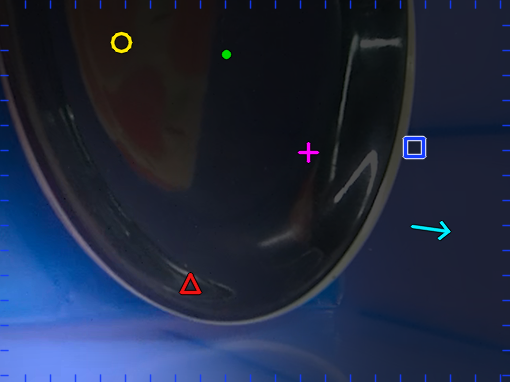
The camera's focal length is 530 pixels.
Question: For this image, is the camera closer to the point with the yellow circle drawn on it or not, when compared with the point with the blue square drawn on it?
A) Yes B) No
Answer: A) Yes

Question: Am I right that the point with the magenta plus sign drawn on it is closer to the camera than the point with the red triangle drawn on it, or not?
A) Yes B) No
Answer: B) No

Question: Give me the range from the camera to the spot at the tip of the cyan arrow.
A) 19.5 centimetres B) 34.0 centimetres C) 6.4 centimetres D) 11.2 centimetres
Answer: A) 19.5 centimetres

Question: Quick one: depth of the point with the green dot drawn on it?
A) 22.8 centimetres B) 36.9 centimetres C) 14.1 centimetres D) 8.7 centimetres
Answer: C) 14.1 centimetres

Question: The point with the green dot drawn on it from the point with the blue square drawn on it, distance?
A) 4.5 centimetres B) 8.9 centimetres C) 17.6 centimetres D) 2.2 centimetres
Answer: B) 8.9 centimetres

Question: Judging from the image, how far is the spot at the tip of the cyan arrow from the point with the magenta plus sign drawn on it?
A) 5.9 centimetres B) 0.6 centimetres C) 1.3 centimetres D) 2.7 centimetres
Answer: A) 5.9 centimetres

